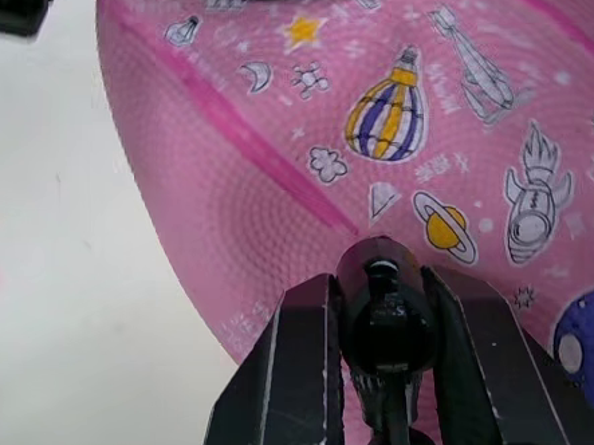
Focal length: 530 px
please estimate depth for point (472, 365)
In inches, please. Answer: 2.7 in.
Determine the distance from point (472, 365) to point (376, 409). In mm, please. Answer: 23 mm.
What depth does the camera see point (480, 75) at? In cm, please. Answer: 10.6 cm.
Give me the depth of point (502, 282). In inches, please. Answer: 4.0 in.
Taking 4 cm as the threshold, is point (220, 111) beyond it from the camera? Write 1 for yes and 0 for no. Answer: 1
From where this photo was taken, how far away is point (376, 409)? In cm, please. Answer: 8.6 cm.
